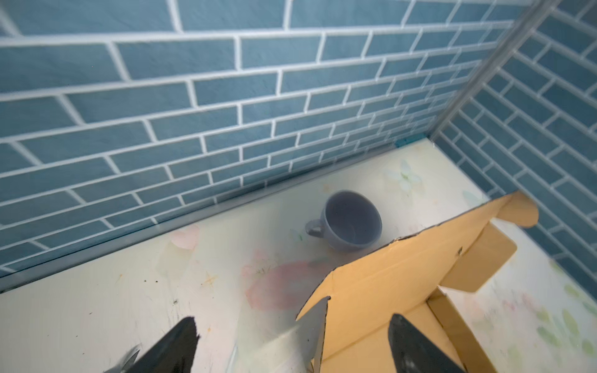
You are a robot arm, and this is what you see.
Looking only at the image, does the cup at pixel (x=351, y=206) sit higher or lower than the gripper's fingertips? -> higher
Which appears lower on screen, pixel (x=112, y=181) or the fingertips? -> the fingertips
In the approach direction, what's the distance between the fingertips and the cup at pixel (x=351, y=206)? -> 33.5 centimetres
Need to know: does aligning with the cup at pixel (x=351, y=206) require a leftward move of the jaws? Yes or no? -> no
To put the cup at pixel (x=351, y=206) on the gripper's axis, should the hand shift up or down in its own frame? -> down
